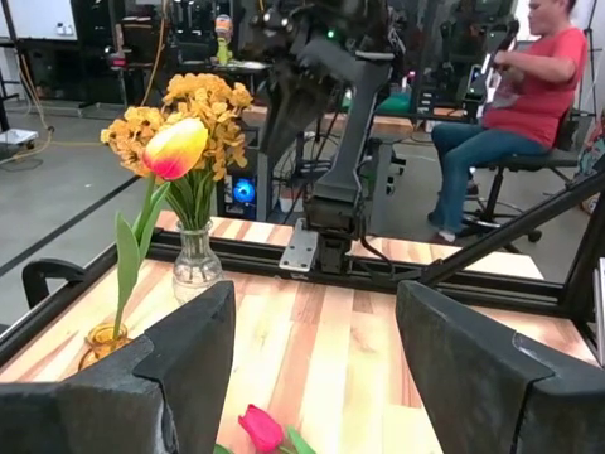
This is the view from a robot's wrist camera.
With the gripper as reference, the red tulip at [265, 430] sits to the left.
From the wrist cam's viewpoint, getting the tool on the red tulip at [265, 430] means going down.
Ignoring sideways offset, the red tulip at [265, 430] is ahead of the fingertips along the gripper's axis by 208 mm.
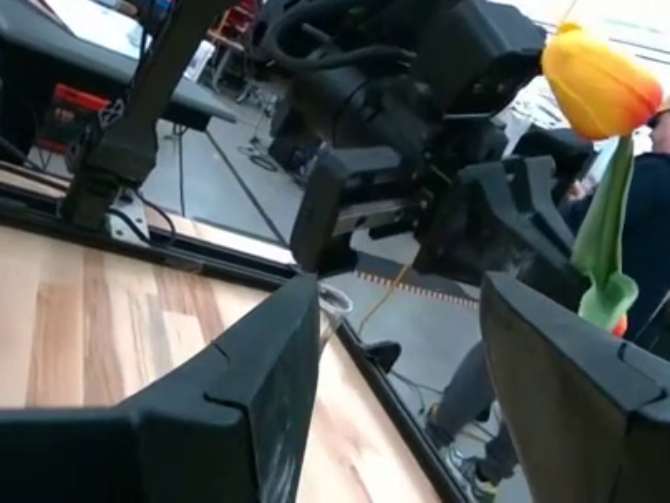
With the gripper as reference, the yellow-orange tulip at [606, 90] sits to the right.
From the wrist cam's viewpoint, getting the tool on the yellow-orange tulip at [606, 90] means going up.
Ignoring sideways offset, the yellow-orange tulip at [606, 90] is ahead of the fingertips along the gripper's axis by 103 mm.
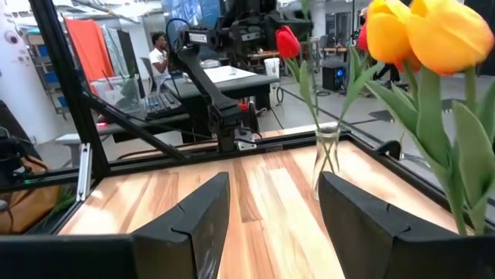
With the gripper as reference, the leaf at [430, 132] sits to the right.
From the wrist cam's viewpoint, getting the tool on the bloom at [288, 43] means going up.
Ignoring sideways offset, the yellow-orange tulip at [387, 15] is ahead of the fingertips along the gripper's axis by 68 mm.
